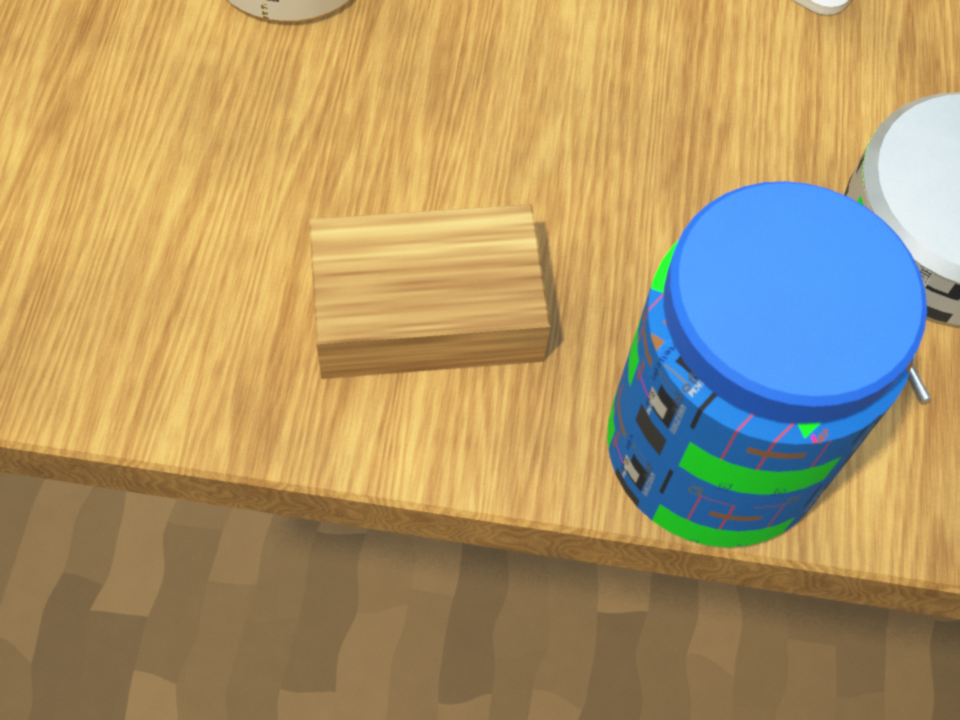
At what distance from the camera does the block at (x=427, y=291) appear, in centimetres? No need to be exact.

44

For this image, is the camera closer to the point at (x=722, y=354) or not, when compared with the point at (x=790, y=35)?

Yes.

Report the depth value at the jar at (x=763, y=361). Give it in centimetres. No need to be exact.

34

